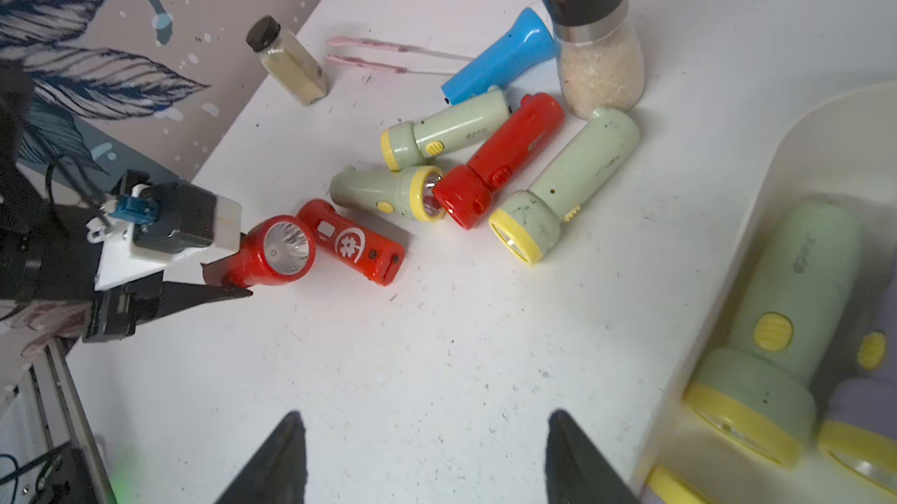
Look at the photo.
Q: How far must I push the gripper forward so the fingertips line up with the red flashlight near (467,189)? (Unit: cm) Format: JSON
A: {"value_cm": 22.5}
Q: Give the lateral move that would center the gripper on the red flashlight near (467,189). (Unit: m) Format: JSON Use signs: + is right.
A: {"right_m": 0.030}
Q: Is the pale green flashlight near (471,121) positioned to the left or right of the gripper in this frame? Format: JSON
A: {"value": "right"}
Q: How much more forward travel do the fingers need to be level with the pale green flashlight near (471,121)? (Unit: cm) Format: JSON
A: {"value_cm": 28.8}
